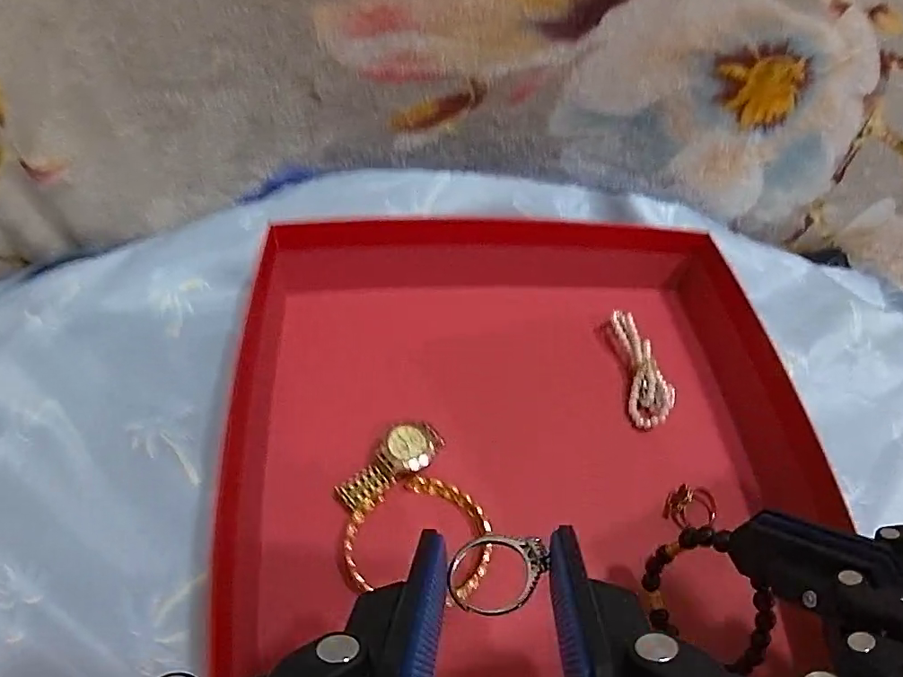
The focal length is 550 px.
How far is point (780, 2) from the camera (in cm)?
21.7
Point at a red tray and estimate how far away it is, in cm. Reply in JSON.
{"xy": [457, 325], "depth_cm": 28.5}
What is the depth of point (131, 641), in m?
0.169
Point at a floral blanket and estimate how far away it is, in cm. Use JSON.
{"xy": [736, 54], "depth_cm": 25.1}
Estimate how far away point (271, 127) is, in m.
0.275
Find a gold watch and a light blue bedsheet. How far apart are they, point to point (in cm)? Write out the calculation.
Gold watch: pixel (407, 451), depth ≈ 22.5 cm
Light blue bedsheet: pixel (78, 531), depth ≈ 18.9 cm
Difference across the image ≈ 15.3 cm
Depth difference = 22.5 - 18.9 = 3.6 cm
Distance = sqrt(difference across the image^2 + depth difference^2) = sqrt(15.3^2 + 3.6^2) = 15.7 cm
